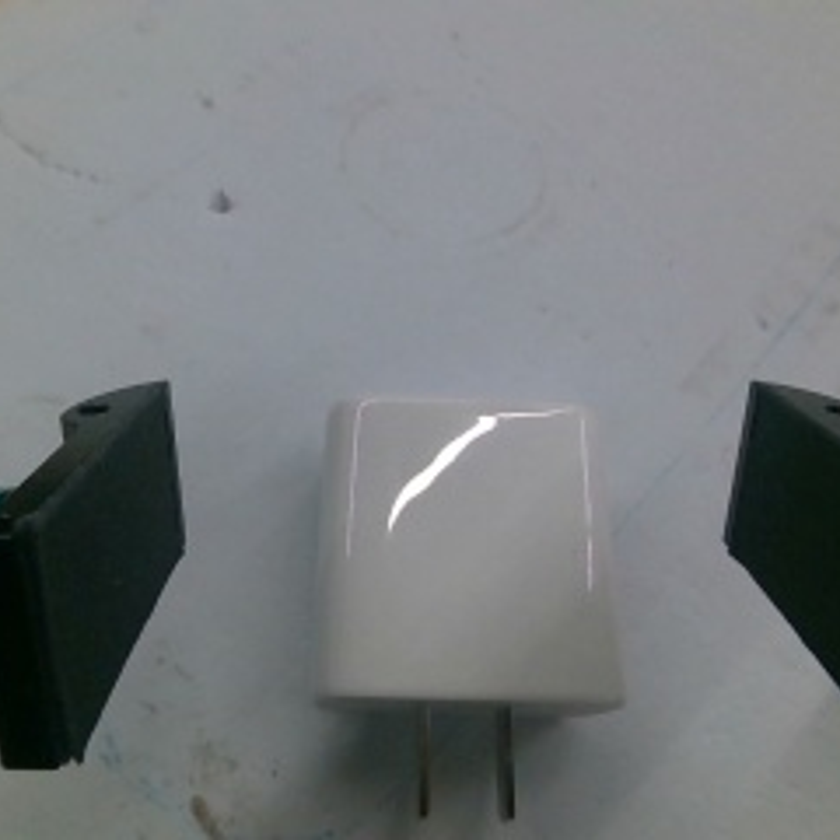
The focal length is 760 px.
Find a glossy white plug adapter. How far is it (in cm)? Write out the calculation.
Pixel: (463, 572)
Opposite edges: (320, 609), (610, 609)
Span in pixels = 610 - 320 = 290 px
True span ≈ 4.4 cm
Distance = focal length * true span / span in pixels = 760 * 4.4 / 290 = 11.5 cm
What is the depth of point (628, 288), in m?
0.170
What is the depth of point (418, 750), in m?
0.124
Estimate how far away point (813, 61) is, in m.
0.211
